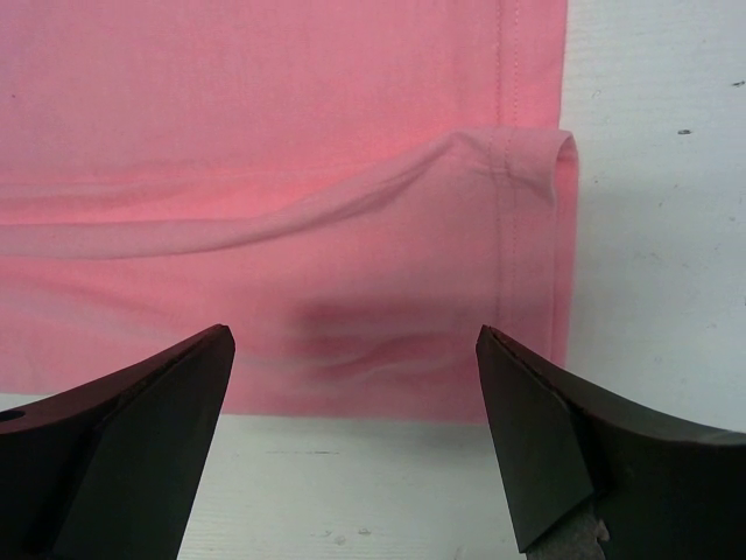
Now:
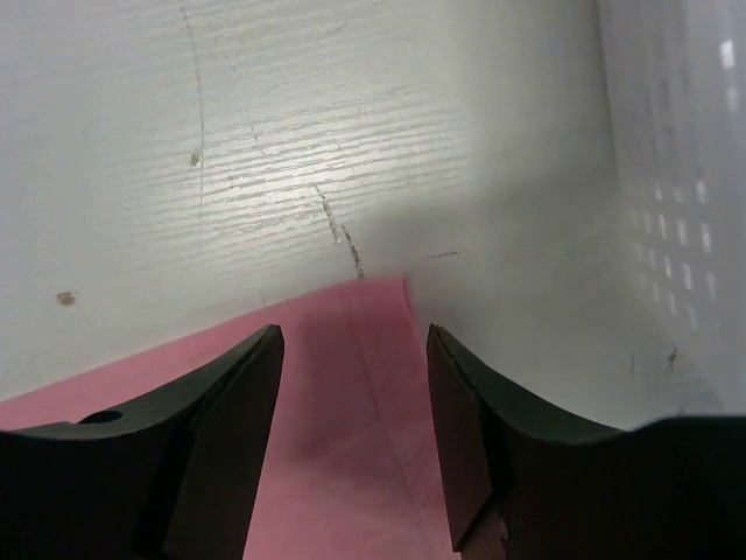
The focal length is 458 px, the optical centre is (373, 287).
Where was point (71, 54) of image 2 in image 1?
out of view
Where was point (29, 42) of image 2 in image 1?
out of view
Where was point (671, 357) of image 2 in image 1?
out of view
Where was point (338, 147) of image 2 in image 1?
out of view
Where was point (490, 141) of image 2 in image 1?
out of view
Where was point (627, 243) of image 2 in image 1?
out of view
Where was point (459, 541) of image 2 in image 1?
on the gripper
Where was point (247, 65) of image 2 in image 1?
out of view
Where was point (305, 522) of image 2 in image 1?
out of view
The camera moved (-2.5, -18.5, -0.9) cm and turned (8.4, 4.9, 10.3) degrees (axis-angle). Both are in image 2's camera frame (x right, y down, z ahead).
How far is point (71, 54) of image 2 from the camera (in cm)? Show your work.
In image 1: out of view, so can't triangulate
Depth by eye ~ 15.7 cm
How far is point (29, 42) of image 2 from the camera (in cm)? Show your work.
In image 1: out of view, so can't triangulate
Depth by eye ~ 15.6 cm
